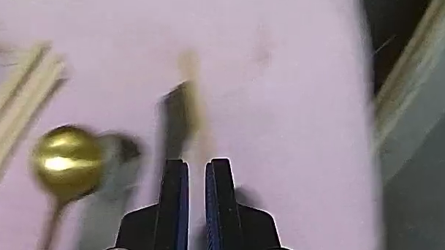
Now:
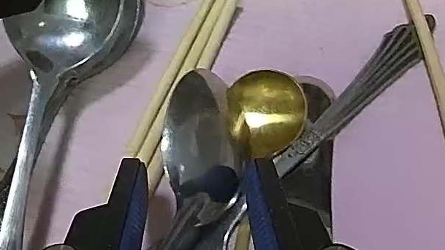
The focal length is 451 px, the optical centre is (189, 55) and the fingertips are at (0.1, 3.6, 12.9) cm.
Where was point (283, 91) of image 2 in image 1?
[86, 143]
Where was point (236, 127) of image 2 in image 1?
[43, 168]
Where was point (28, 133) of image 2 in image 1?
out of view
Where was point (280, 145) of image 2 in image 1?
[82, 186]
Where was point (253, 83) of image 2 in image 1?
[60, 135]
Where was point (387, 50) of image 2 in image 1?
[173, 123]
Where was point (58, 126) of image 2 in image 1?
out of view
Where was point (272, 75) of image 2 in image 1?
[77, 130]
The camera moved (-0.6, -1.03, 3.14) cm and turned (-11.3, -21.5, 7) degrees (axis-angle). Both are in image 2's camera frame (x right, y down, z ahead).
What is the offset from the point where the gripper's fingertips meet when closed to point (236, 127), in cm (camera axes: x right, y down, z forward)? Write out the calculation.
Match in image 1: (43, 168)
Lens distortion: too large to triangulate
Depth by eye ~ 13.0 cm
Right of the camera = (x - centre x) * depth / focal length = (236 - 189) * 13.0 / 451 = 1.4 cm
Down from the camera = (y - centre y) * depth / focal length = (127 - 55) * 13.0 / 451 = 2.1 cm
From the fingertips = (right, down, depth) - fingertips = (1.4, 2.1, 13.0) - (0.1, 3.6, 12.9) = (1.3, -1.5, 0.1) cm
Between the fingers? maybe
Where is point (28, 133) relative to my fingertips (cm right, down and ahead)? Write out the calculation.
Match in image 1: out of view, so can't triangulate
Depth by eye ~ 15.0 cm
Right of the camera ~ -5.7 cm
Down from the camera ~ 2.7 cm
From the fingertips = (right, down, depth) - fingertips = (-5.7, 2.7, 15.0) - (0.1, 3.6, 12.9) = (-5.8, -0.9, 2.1) cm
Between the fingers? no
